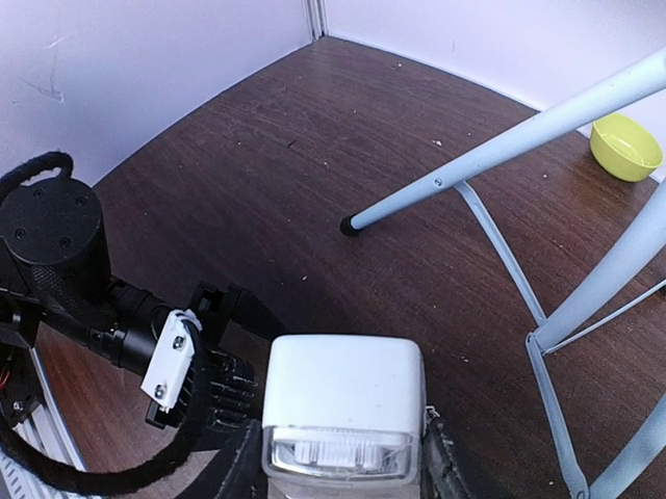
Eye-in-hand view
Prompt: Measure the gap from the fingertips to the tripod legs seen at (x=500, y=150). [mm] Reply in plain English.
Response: Approximately 140 mm.

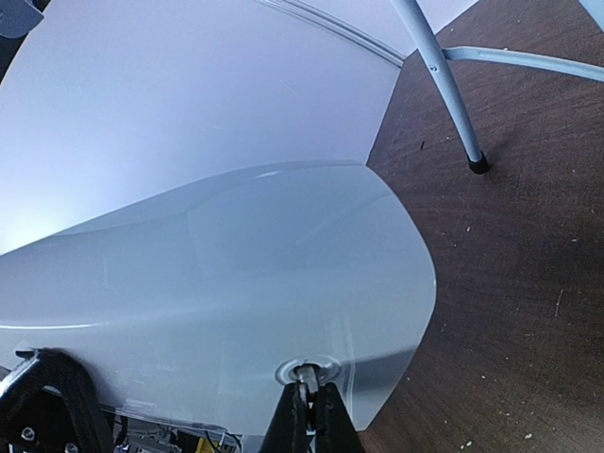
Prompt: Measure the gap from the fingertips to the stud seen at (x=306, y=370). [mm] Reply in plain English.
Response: Approximately 15 mm.

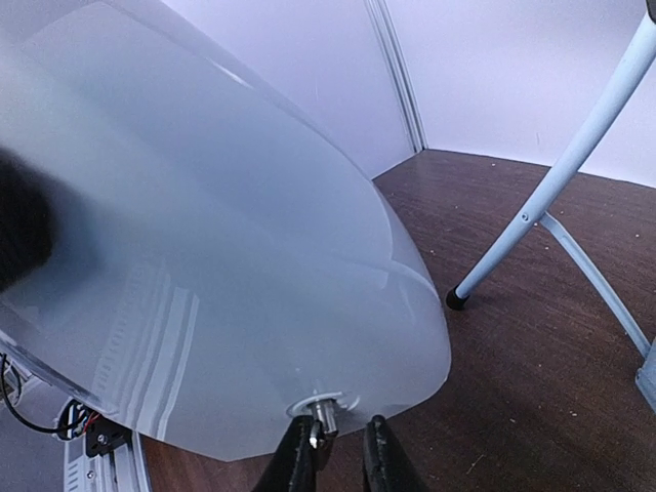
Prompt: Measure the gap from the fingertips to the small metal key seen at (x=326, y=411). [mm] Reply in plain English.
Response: Approximately 10 mm.

